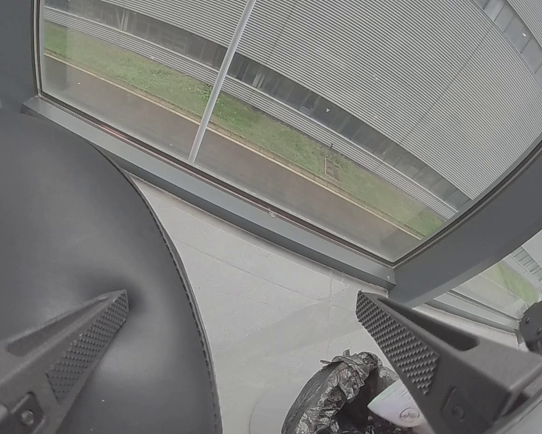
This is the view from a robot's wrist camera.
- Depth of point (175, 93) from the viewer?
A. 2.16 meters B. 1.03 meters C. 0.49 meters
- C
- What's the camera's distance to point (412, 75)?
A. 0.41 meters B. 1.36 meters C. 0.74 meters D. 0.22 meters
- A
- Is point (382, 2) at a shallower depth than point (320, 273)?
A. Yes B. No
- A
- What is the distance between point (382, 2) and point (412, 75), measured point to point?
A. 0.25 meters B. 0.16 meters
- B
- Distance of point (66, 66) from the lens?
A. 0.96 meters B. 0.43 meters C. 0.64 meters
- B
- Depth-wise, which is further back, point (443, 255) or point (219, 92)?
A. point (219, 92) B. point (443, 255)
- B
